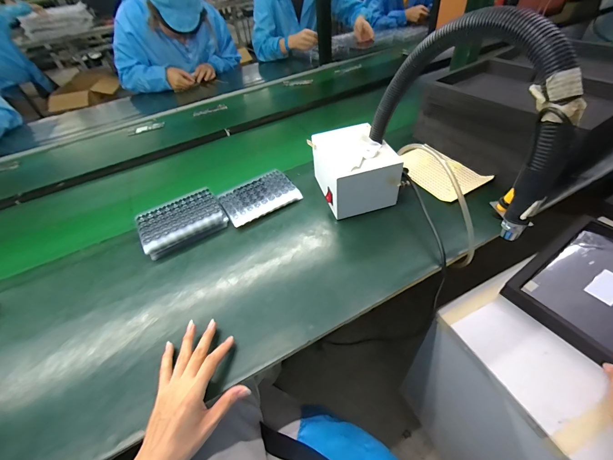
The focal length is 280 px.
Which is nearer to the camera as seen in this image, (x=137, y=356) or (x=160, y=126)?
(x=137, y=356)

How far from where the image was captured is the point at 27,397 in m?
0.380

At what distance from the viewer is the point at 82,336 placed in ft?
1.417

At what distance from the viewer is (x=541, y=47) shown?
26.5 cm

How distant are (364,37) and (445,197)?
1028 mm

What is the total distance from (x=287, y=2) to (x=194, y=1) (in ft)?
1.634

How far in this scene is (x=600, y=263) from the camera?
0.536 metres

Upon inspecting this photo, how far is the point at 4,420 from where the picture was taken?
0.362 metres

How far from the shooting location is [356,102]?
1024mm

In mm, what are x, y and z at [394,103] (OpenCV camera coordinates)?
(148, -212, 463)

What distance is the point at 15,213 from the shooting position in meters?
0.694

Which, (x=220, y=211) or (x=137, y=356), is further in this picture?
(x=220, y=211)

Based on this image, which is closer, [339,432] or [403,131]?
[339,432]

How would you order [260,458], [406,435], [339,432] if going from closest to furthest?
[260,458], [339,432], [406,435]

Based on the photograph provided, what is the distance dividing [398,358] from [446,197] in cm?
63.2

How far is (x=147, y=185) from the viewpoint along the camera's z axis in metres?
0.696

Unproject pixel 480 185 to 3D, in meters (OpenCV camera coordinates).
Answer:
(0.348, -0.089, 0.552)

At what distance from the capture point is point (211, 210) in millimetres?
552

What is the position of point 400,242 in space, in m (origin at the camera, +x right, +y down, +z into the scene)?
(0.175, 0.024, 0.511)

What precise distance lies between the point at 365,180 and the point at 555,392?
437mm

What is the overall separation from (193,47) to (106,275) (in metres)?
1.317

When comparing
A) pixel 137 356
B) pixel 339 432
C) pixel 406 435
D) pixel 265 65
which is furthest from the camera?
pixel 265 65

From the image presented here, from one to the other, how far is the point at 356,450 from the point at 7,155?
4.261ft
